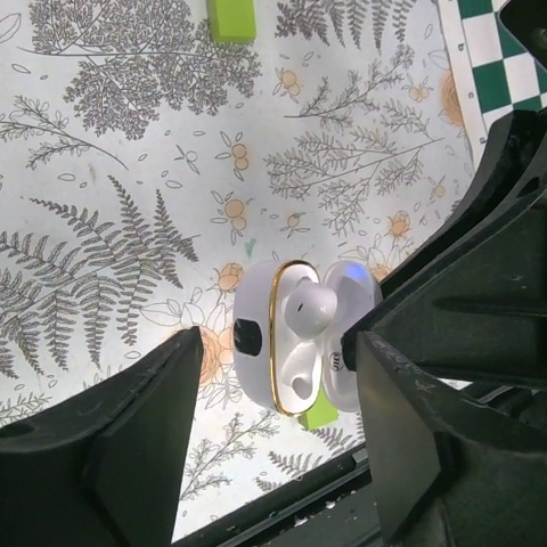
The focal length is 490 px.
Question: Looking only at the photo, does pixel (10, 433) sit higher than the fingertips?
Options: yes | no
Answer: no

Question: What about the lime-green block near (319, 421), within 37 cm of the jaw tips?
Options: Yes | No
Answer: Yes

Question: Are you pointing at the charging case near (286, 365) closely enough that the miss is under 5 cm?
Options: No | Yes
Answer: Yes

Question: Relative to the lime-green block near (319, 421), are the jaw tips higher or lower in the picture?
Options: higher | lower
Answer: higher

